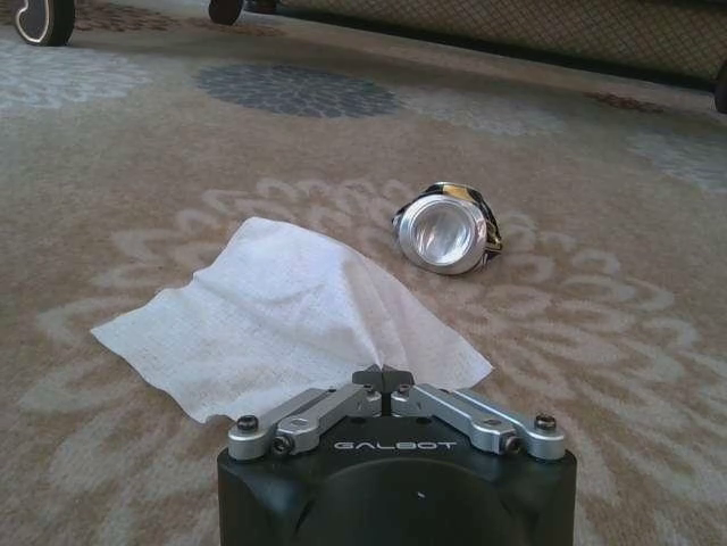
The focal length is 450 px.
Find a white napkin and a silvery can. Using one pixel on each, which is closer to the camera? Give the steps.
White napkin: at (284, 314), depth ~ 25.9 cm
Silvery can: at (446, 229), depth ~ 33.9 cm
Compare the depths: 25.9 < 33.9
Closer: white napkin
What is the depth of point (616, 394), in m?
0.260
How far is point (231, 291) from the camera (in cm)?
27.8
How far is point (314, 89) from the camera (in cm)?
79.5
